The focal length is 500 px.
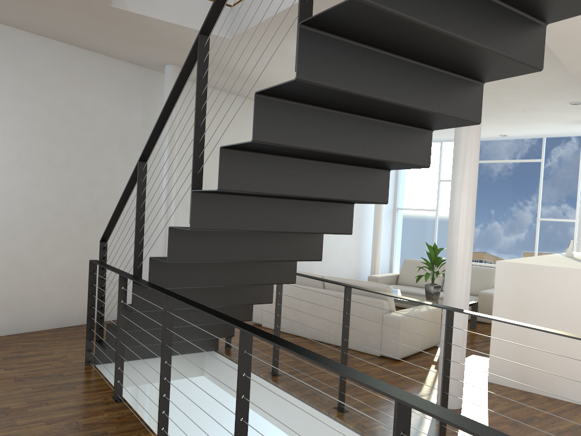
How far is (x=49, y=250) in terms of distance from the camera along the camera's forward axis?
4215 mm

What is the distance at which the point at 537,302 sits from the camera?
10.8ft

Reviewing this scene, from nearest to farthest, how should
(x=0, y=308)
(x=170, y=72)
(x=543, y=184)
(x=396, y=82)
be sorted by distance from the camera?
1. (x=396, y=82)
2. (x=0, y=308)
3. (x=170, y=72)
4. (x=543, y=184)

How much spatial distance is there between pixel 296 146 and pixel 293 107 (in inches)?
5.5

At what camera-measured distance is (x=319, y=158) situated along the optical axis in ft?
6.90

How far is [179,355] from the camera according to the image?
3.99m

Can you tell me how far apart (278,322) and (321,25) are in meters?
2.25

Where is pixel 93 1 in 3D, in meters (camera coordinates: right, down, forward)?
(-1.29, -1.51, 3.30)

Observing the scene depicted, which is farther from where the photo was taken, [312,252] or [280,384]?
[280,384]

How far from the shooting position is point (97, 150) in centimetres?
449

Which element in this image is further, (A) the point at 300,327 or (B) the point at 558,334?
(A) the point at 300,327

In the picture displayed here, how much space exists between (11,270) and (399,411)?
381 centimetres

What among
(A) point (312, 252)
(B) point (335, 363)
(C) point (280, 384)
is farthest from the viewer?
(C) point (280, 384)

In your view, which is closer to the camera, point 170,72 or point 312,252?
point 312,252

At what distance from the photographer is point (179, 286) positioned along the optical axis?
2650mm

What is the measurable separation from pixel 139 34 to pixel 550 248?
6254 mm

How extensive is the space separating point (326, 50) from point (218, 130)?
4126 mm

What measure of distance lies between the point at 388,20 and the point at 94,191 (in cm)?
366

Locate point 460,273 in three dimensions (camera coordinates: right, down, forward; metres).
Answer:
(0.99, 0.24, 2.92)

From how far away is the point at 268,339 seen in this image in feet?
4.95

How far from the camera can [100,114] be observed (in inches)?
177

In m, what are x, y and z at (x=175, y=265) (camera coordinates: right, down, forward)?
(-0.60, 0.18, 2.63)

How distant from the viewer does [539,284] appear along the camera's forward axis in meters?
3.30
